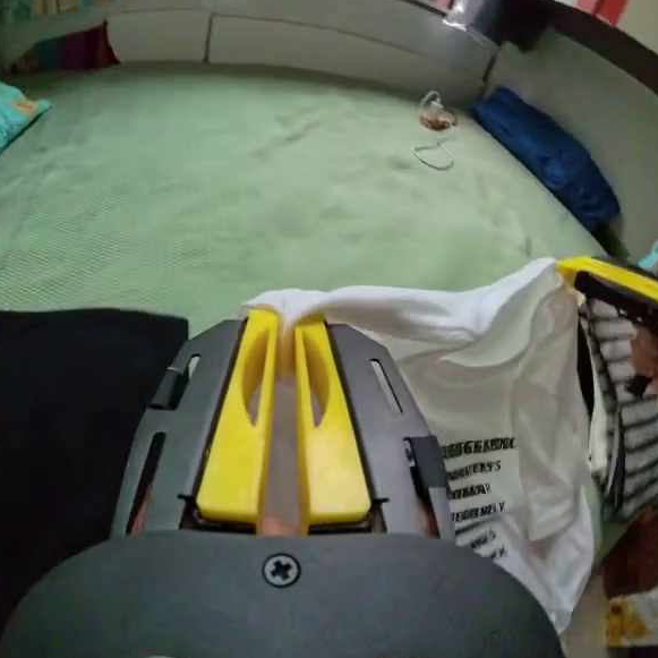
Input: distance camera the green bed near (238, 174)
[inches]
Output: Approx. 18.6 inches
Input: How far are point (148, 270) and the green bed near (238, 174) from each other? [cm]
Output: Approx. 24.3 centimeters
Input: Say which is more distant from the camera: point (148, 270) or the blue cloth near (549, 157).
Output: The blue cloth near (549, 157)
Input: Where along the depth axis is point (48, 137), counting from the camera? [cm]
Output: Approx. 42.0 centimeters
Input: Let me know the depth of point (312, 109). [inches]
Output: Approx. 28.6 inches
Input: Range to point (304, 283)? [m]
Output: Approx. 0.377 meters
